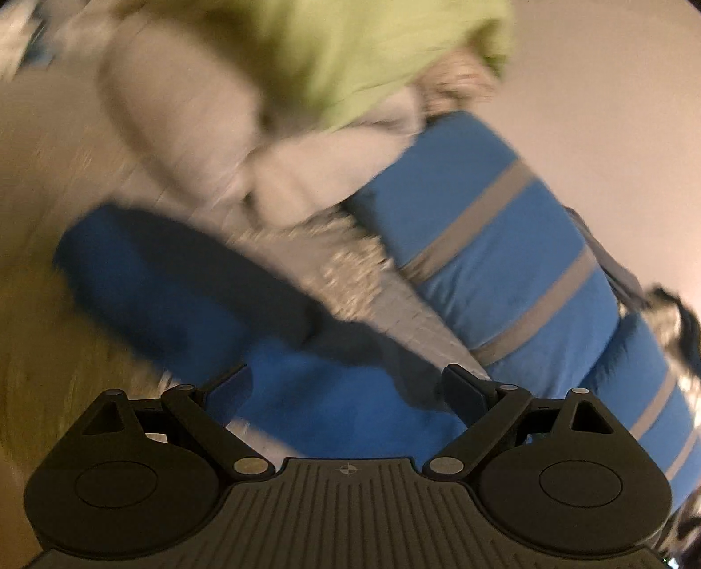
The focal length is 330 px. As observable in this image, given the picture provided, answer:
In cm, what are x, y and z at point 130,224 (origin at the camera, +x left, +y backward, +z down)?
(16.1, -19.4, -4.5)

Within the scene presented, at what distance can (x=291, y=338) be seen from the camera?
25.2 centimetres

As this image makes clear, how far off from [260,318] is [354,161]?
0.27 metres

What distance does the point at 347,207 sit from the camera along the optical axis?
0.54 m

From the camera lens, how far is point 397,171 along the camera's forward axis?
493 mm

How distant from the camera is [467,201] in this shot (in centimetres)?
48.7

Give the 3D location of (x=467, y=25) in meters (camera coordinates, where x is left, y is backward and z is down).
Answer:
(-0.139, -0.272, -0.308)

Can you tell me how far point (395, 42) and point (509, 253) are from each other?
1.229ft

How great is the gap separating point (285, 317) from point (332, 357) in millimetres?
51

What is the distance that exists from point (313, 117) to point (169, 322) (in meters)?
0.20

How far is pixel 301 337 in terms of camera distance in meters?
0.26

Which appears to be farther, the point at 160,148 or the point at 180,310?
the point at 160,148

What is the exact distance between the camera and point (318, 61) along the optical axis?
0.20 meters

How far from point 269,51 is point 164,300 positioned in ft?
0.69

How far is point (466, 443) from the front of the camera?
6.6 cm

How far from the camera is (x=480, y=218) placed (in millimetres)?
485

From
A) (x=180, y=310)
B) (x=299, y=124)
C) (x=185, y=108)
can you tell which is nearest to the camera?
(x=180, y=310)

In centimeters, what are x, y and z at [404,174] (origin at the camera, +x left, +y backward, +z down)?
(-8.6, -49.3, -17.7)

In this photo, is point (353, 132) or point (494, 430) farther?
point (353, 132)

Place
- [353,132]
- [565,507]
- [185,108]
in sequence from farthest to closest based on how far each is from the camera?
[353,132] → [185,108] → [565,507]

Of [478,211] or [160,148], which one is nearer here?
[160,148]

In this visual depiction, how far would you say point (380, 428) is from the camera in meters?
0.25

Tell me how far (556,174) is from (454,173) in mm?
478
